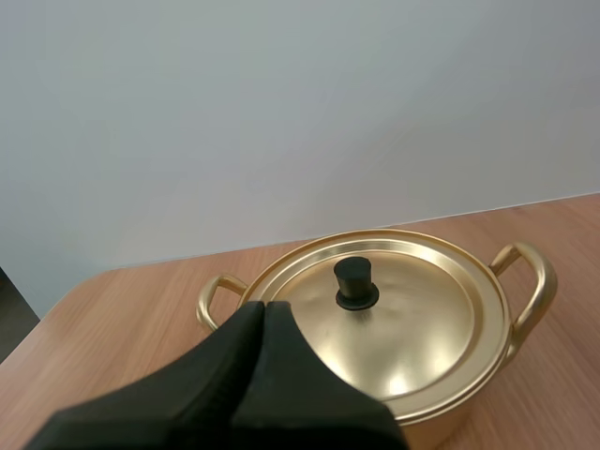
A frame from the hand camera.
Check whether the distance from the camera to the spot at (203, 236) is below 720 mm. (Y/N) Y
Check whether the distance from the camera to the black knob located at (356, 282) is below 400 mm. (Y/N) Y
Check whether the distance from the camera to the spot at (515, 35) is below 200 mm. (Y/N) N
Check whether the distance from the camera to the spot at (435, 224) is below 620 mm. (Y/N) Y
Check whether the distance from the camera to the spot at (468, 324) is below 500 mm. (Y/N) Y
